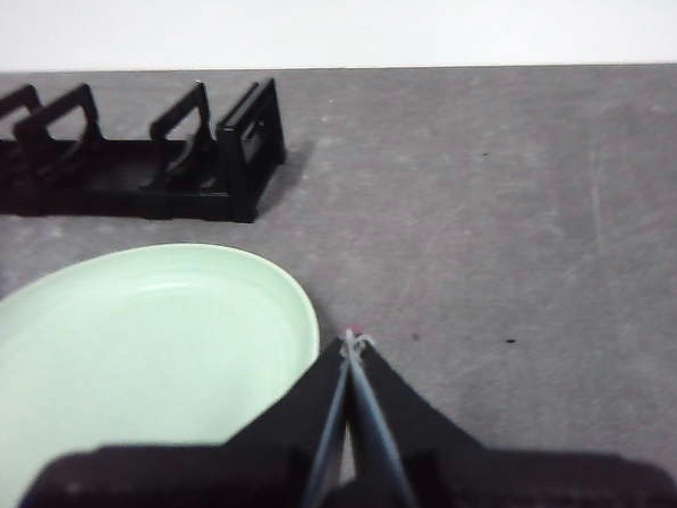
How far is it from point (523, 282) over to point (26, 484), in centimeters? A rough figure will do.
29 cm
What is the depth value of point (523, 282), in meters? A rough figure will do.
0.33 m
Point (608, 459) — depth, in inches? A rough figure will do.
2 in
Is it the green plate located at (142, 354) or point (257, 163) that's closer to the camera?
the green plate located at (142, 354)
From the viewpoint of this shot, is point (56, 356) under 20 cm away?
no
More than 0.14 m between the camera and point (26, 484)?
yes
